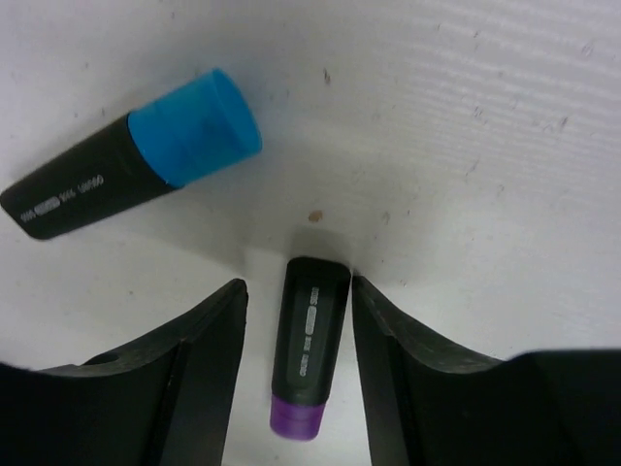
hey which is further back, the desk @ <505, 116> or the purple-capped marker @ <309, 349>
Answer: purple-capped marker
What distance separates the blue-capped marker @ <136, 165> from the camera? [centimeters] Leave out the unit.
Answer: 11.7
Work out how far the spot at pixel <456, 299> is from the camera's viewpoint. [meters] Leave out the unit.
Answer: 0.147
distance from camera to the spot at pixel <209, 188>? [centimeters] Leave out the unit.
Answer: 13.7
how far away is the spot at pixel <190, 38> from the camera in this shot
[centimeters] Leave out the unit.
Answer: 10.9
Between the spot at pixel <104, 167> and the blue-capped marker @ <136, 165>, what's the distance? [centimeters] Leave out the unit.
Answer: 1.2
